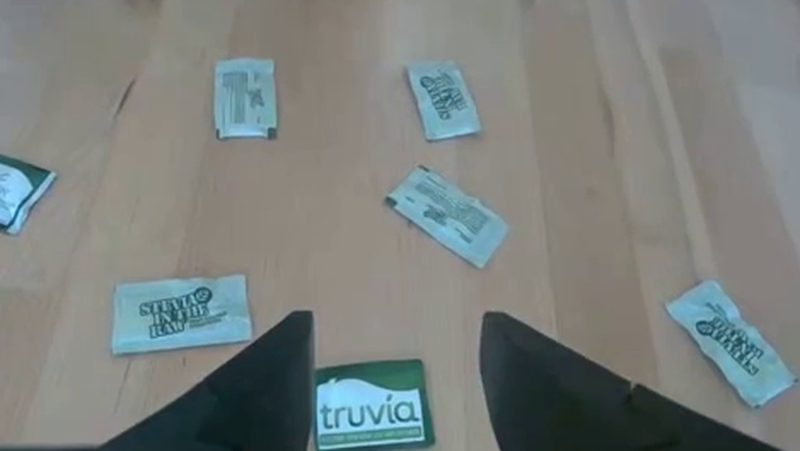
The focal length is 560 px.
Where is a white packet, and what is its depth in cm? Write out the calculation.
Location: (174, 311)
Endpoints: (114, 320), (248, 306)
Apparent span = sqrt((248 - 114)**2 + (320 - 306)**2) = 135 px
Real span ~ 6.2 cm
Distance = focal length * real span / apparent span = 560 * 6.2 / 135 = 25.7 cm
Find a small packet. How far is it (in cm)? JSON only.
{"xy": [705, 311], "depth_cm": 28.1}
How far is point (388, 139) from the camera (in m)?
0.319
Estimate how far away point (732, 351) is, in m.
0.272
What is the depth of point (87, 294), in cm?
26.1
